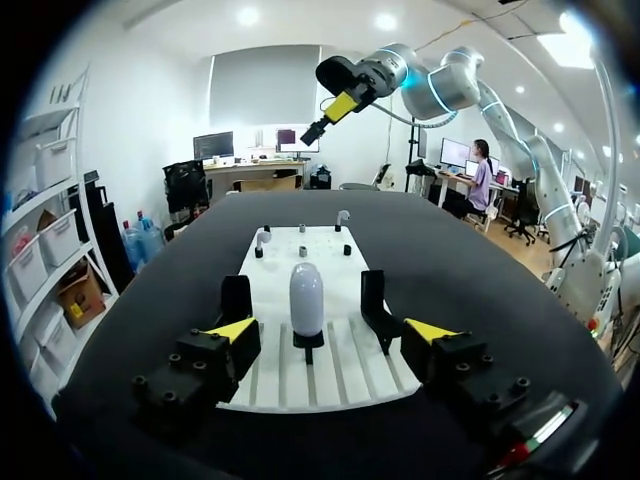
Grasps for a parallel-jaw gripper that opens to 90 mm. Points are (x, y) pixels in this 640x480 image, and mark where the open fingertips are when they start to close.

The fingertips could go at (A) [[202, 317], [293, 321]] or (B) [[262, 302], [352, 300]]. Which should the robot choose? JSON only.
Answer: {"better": "B", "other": "finger_hits_object"}

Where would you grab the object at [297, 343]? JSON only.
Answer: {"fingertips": [[276, 314], [339, 314]]}

